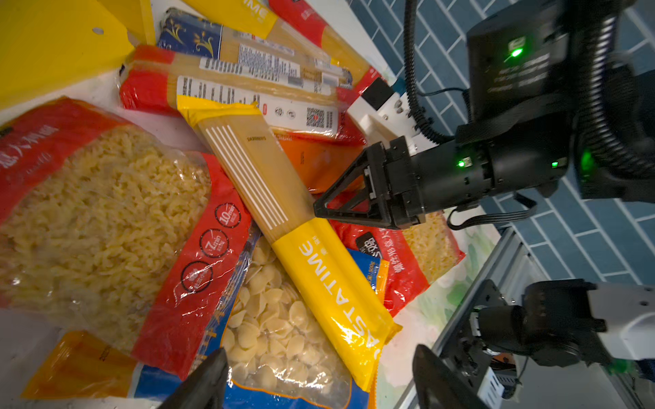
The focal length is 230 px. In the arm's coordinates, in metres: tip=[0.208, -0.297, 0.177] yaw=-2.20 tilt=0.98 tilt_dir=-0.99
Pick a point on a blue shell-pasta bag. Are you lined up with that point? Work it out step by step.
Blue shell-pasta bag: at (270, 319)
Spot straight below the gripper: (247, 347)
Error right in the picture ≈ 0.018 m
Error up in the picture ≈ 0.022 m
Picture right, in the arm's axes = (cos(yaw), sin(yaw)) = (cos(-2.20), sin(-2.20)) = (-0.589, -0.808)
Picture up, in the arm's axes = (-sin(yaw), cos(yaw)) = (0.808, -0.589)
Move = error right × picture right + error up × picture up = 0.018 × (-0.589, -0.808) + 0.022 × (0.808, -0.589) = (0.007, -0.028) m
New position = tip + move = (0.208, -0.297) + (0.007, -0.028) = (0.215, -0.325) m
Length of the move = √(0.007² + (-0.028)²) = 0.029 m
Lined up (within 0.02 m)? 0.029 ≥ 0.02, so no
